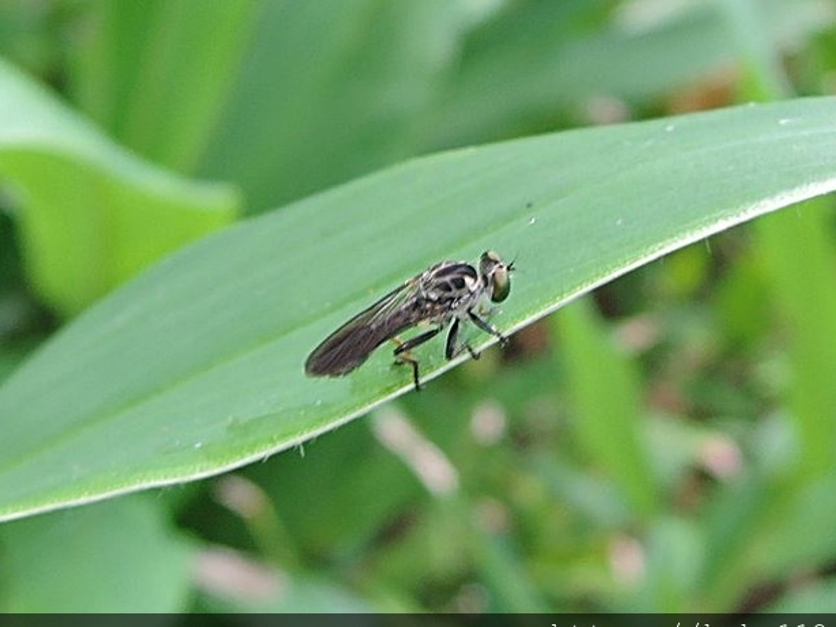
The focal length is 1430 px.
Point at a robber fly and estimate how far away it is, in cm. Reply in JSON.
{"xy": [419, 308], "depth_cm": 9.1}
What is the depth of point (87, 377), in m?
0.080
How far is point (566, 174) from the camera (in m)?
0.075
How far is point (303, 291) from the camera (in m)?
0.078
